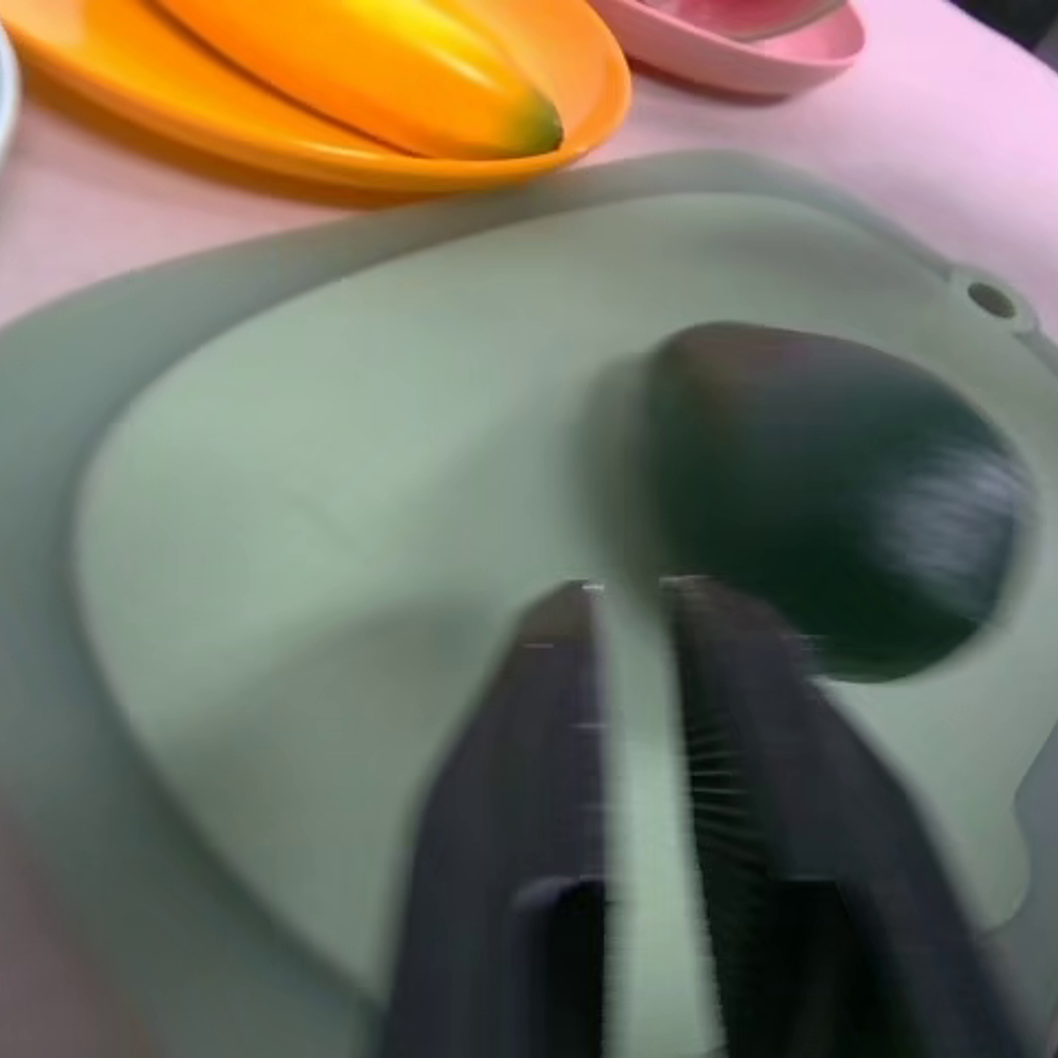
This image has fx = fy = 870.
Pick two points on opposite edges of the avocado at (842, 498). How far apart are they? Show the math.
Actual size ≈ 8.7 cm
Edges: (648, 366), (1000, 605)
Size in the image = √((1000 − 648)² + (605 − 366)²) = 425 px
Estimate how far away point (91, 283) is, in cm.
17.1
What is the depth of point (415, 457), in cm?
16.7
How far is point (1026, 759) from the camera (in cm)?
17.2
